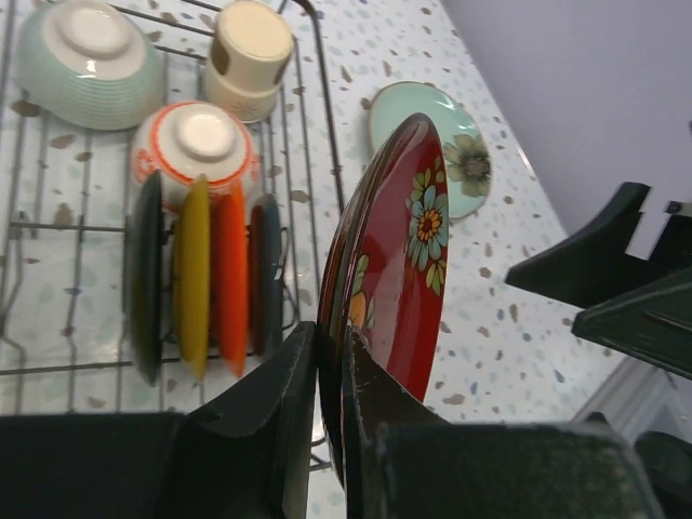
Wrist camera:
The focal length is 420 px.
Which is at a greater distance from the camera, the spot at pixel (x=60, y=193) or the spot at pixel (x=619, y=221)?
the spot at pixel (x=60, y=193)

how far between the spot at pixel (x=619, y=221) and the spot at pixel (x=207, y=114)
32.6 centimeters

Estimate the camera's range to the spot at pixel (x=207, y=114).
34.2 centimeters

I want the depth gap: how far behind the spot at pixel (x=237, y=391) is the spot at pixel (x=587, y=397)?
49.7 centimeters

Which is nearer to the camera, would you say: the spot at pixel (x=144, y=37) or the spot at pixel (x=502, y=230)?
the spot at pixel (x=144, y=37)

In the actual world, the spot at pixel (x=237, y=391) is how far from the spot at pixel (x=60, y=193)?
35.6 centimeters

